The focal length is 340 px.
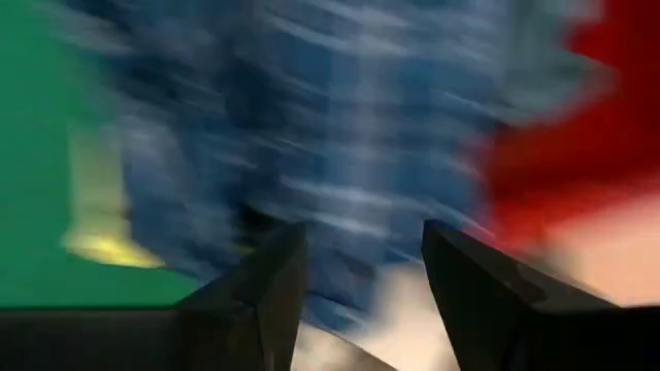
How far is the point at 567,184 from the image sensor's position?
8.83 inches

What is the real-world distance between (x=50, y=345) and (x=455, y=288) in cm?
7.8

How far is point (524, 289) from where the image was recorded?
63 millimetres

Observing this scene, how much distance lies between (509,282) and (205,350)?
2.22 inches

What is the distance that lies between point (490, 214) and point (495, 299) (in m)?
0.179

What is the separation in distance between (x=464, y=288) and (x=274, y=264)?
44 mm

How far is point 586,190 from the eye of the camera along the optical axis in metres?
0.222

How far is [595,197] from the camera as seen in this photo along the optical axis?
0.220 meters

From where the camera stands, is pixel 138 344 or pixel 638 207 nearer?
pixel 138 344

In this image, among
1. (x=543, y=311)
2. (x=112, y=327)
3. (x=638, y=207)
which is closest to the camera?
(x=112, y=327)

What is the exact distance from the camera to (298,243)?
89 millimetres

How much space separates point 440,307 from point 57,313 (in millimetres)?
85

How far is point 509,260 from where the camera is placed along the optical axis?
0.250 ft

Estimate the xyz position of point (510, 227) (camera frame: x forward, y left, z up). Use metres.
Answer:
(0.227, -0.124, -0.028)

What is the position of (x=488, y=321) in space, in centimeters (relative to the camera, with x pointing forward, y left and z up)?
(6.9, -3.3, -2.8)

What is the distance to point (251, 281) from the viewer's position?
0.067 meters

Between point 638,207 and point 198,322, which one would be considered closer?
point 198,322

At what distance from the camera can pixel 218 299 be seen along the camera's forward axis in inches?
2.36

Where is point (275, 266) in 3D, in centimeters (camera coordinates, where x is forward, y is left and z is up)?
(7.3, 1.2, -1.8)

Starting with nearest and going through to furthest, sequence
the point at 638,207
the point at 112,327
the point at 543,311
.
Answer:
the point at 112,327 < the point at 543,311 < the point at 638,207

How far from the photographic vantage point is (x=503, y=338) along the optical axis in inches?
2.53

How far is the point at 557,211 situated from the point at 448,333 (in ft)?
0.587
